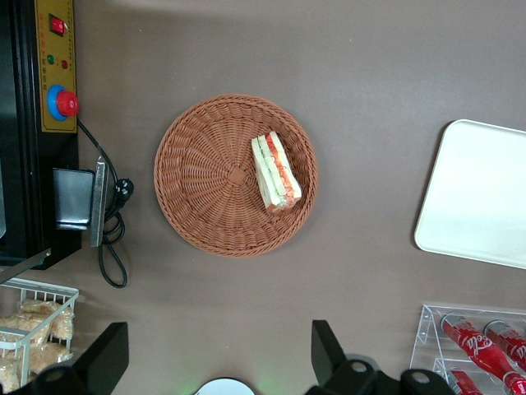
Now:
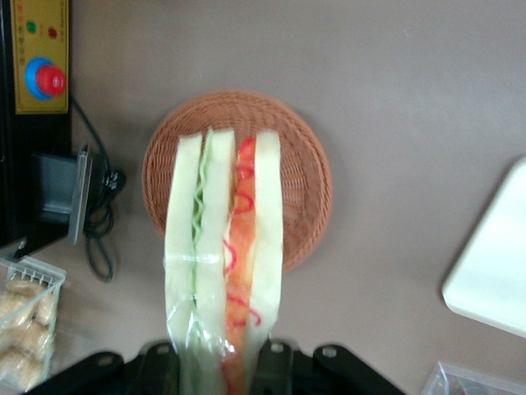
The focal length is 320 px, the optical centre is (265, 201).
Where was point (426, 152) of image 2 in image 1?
[381, 126]
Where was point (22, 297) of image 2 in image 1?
[39, 315]
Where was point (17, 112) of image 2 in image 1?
[43, 130]
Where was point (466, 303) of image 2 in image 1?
[433, 243]
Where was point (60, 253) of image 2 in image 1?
[71, 269]
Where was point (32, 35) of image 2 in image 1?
[51, 66]
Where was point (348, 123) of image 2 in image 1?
[319, 111]
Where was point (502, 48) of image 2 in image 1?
[418, 44]
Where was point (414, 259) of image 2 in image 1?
[387, 214]
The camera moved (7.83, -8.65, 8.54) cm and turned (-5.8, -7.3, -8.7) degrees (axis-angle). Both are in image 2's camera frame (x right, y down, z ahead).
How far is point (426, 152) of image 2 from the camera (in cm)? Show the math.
In image 1: (381, 126)
Lens distortion: small
Without the rotation = (381, 126) rotated by (5.8, 7.3, 8.7) degrees = (447, 109)
Parallax in y = 109 - 152 = -43 px
Pixels from centre = 109 - 201 = -92 px
Depth = (focal length * move down - pixels from centre * move ahead) / parallax = (320 * (-8.65) - (-92) * 8.54) / (-43) = (-2768 - (-785.68)) / (-43) = -1982.32 / (-43) = 46.1 cm
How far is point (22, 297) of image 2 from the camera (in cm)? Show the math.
In image 1: (39, 315)
Lens distortion: small
Without the rotation = (39, 315) rotated by (5.8, 7.3, 8.7) degrees = (89, 244)
Parallax in x = 89 - 22 = 67 px
Pixels from centre = 89 - 265 = -176 px
Depth = (focal length * move right - pixels from centre * move ahead) / parallax = (320 * 7.83 - (-176) * 8.54) / 67 = (2505.6 - (-1503.04)) / 67 = 4008.64 / 67 = 59.8 cm
